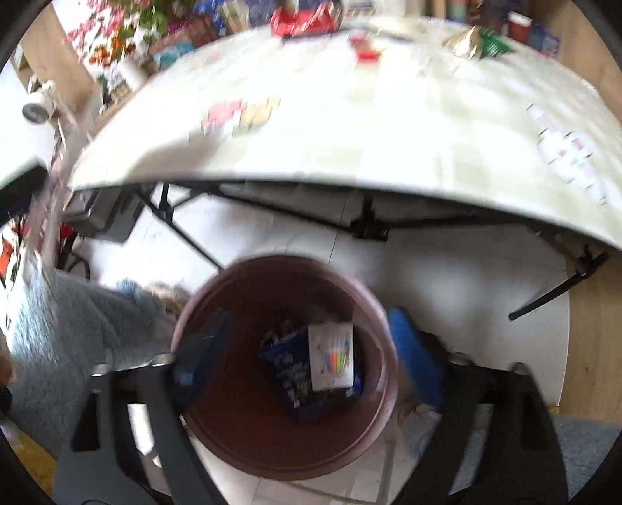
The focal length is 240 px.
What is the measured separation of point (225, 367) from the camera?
1.063 feet

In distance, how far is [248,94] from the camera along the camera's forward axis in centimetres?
17.3

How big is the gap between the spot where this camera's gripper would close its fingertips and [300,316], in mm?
286

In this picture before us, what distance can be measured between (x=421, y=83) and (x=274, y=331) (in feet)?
1.353

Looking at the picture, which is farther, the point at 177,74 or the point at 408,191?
the point at 177,74

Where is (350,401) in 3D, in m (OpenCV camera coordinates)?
(0.064, 0.249, 0.329)

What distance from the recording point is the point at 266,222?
734mm

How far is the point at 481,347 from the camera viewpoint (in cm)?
44.0

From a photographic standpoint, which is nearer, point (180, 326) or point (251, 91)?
point (251, 91)

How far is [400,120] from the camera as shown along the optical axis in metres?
0.117

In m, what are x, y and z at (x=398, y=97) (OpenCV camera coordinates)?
(0.058, -0.101, 0.129)

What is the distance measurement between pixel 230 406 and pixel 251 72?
43.4 cm

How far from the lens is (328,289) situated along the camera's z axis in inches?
11.68

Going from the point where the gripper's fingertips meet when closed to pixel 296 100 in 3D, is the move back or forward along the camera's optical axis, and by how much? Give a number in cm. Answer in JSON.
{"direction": "forward", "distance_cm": 1.9}

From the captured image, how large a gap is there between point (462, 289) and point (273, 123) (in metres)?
0.587

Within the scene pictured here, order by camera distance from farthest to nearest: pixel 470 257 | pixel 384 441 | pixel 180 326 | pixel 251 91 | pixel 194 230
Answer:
pixel 194 230 > pixel 470 257 > pixel 384 441 > pixel 180 326 > pixel 251 91

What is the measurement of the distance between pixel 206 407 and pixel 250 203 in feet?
0.896

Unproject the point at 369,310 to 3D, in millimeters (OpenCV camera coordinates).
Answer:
(59, 62, 231)

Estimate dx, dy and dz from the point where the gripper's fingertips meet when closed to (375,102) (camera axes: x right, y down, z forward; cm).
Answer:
(4.0, -13.1, 0.1)

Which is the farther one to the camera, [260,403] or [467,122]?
[260,403]

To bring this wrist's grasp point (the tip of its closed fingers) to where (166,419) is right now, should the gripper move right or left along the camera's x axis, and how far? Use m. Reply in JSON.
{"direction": "left", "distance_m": 0.044}

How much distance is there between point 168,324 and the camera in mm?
432

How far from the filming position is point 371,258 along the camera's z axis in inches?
24.05

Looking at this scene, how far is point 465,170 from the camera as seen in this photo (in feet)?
0.306

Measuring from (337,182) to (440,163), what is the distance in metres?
0.052

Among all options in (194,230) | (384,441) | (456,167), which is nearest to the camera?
(456,167)

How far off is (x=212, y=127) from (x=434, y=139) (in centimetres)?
15.5
